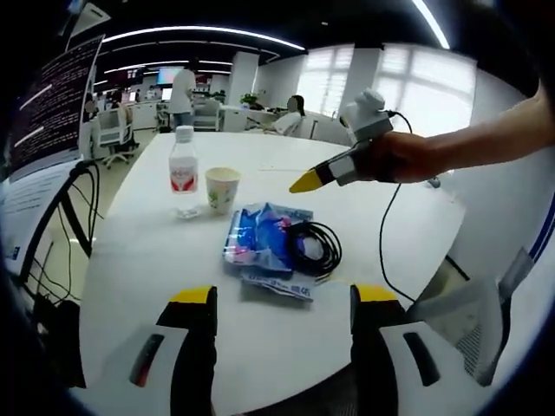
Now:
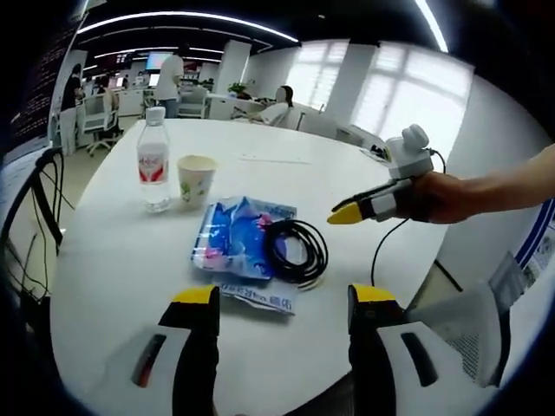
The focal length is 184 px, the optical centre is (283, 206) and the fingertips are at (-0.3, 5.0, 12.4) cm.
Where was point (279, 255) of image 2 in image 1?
[299, 252]
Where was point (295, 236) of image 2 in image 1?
[312, 236]
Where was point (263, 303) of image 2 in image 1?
[286, 291]
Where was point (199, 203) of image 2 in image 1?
[226, 209]
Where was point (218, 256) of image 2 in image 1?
[247, 252]
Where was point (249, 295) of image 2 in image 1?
[274, 284]
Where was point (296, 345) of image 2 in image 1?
[313, 327]
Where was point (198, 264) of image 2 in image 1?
[229, 260]
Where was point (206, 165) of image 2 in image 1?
[231, 175]
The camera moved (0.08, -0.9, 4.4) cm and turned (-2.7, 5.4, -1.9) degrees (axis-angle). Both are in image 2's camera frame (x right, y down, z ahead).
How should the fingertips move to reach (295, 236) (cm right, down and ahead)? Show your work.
Match in image 1: (312, 236)
Lens distortion: small
Without the rotation = (312, 236) rotated by (2.7, -5.4, 1.9) degrees = (293, 228)
Shift in y = 228 − 236 = -8 px, too small to triangulate
Depth by eye ≈ 31.7 cm
Right of the camera = (x − centre x) × depth ÷ focal length = (295 − 283) × 31.7 ÷ 184 = 2.1 cm
Down from the camera = (y − centre y) × depth ÷ focal length = (236 − 206) × 31.7 ÷ 184 = 5.2 cm
From the fingertips = (right, down, depth) − fingertips = (2.1, 5.2, 31.7) − (-0.3, 5.0, 12.4) = (2.4, 0.2, 19.3) cm
Is that point where the fingertips would close? no
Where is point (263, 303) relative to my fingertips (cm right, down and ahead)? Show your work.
Match in image 1: (286, 291)
Lens distortion: too large to triangulate
Depth by eye ≈ 19.0 cm
Right of the camera ≈ -2.4 cm
Down from the camera ≈ 11.2 cm
From the fingertips = (right, down, depth) − fingertips = (-2.4, 11.2, 19.0) − (-0.3, 5.0, 12.4) = (-2.1, 6.2, 6.6) cm
Is that point where the fingertips would close? no
